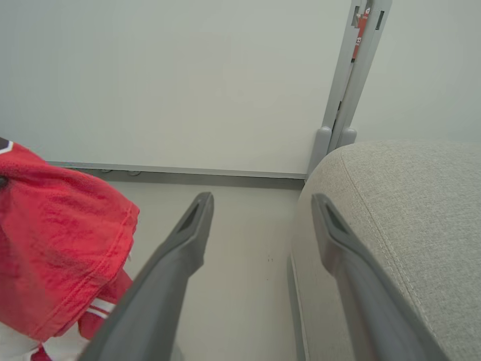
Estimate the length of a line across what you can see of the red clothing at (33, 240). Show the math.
True size ≈ 14.8 cm
Opposite edges: (0, 320), (64, 169)
Apparent size = √((64 - 0)² + (320 - 169)²) = 164 px
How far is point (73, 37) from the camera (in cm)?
51.5
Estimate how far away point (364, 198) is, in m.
0.295
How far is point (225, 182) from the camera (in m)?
0.800
